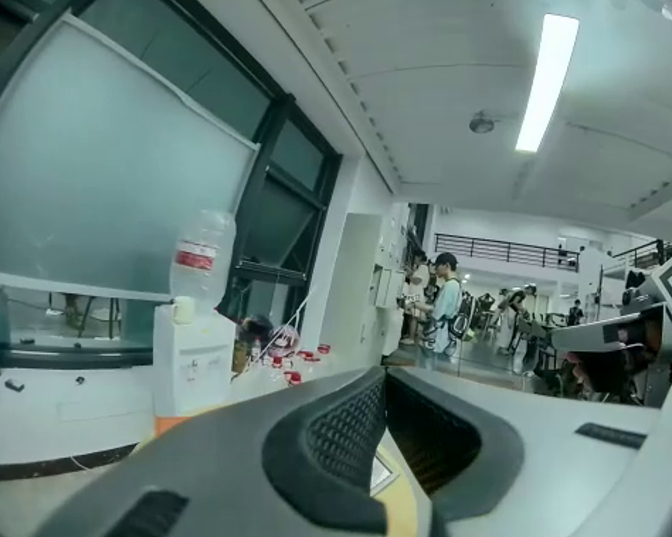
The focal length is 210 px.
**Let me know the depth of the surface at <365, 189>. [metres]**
About 2.434 m

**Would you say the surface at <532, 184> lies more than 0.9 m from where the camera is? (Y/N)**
Y

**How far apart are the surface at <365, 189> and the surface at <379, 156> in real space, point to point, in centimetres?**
About 49.5 cm

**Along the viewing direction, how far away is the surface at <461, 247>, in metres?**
About 5.035 m

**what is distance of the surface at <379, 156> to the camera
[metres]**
About 2.453 m

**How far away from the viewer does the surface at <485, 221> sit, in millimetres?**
About 4652 mm

